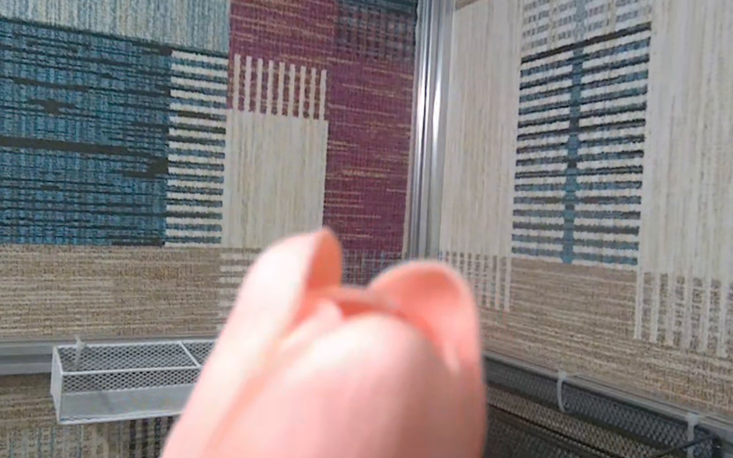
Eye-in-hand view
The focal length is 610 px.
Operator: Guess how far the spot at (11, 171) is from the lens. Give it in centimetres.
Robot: The camera is 59.6 centimetres from the spot at (11, 171).
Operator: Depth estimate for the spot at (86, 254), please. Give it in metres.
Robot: I'd estimate 0.643 metres.
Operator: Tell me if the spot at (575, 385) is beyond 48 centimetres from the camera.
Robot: yes
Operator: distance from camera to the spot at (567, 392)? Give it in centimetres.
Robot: Roughly 66.0 centimetres from the viewpoint.
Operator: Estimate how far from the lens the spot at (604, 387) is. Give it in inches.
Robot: Looks like 25.2 inches.
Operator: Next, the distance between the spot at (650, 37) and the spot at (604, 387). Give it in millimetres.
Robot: Straight line: 314 millimetres.
